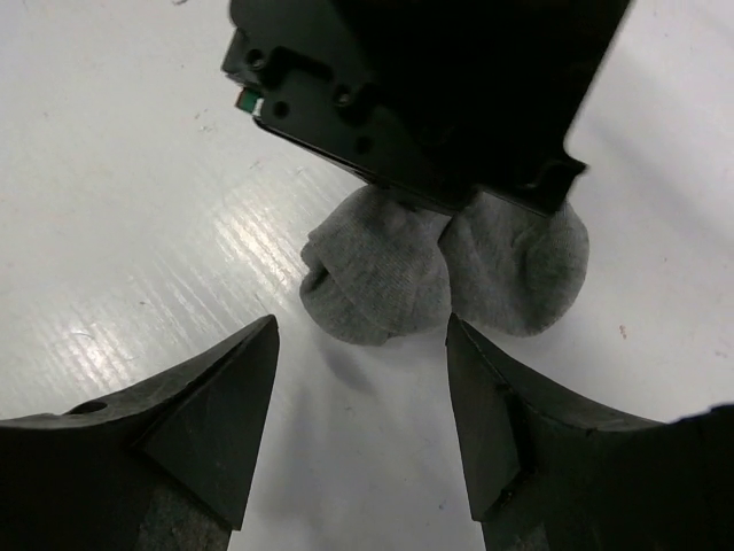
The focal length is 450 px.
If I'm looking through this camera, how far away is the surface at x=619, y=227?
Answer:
8.8 in.
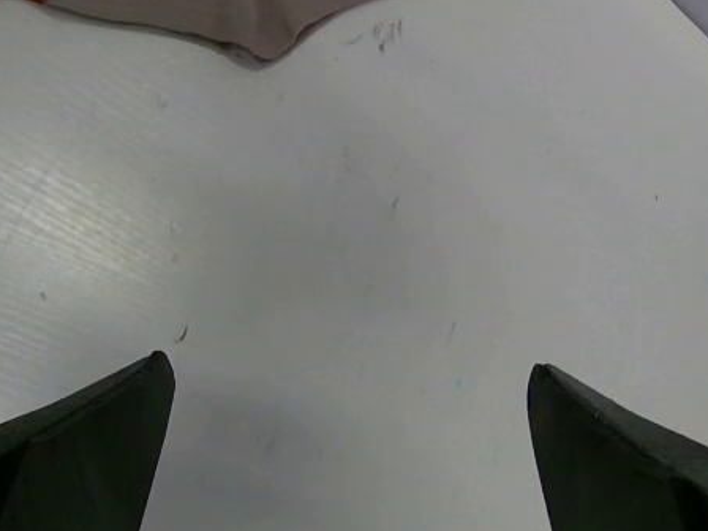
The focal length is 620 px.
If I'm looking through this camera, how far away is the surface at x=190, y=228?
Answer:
13.2 in.
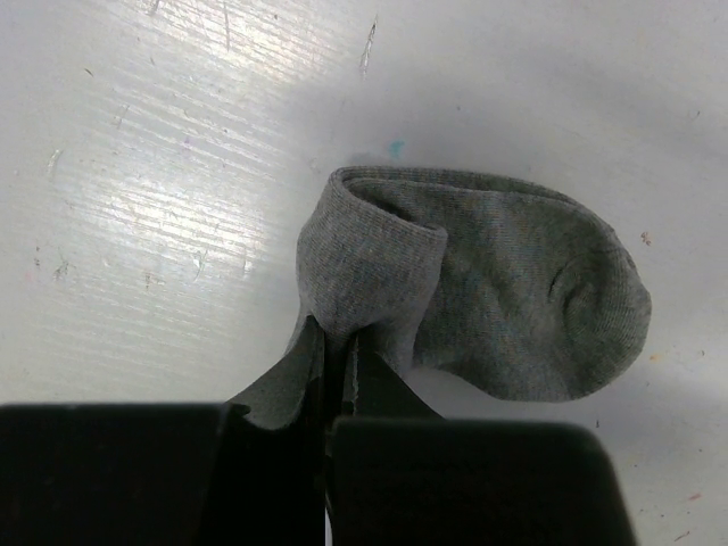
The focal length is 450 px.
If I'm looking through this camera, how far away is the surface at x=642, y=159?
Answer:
6.3 in.
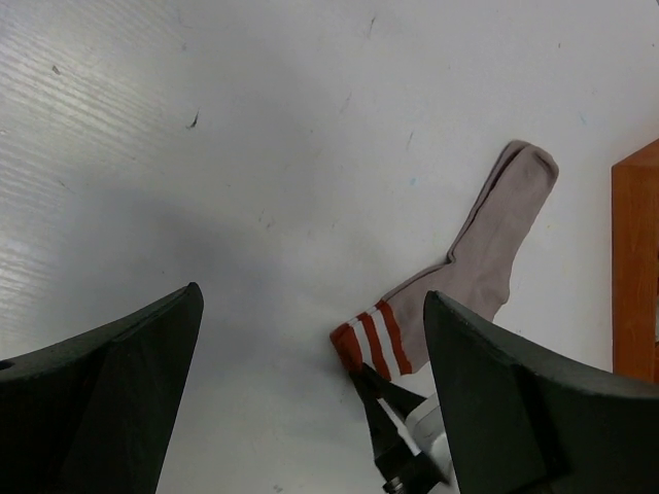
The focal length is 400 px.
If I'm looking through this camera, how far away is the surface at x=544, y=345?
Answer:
18.9 in.
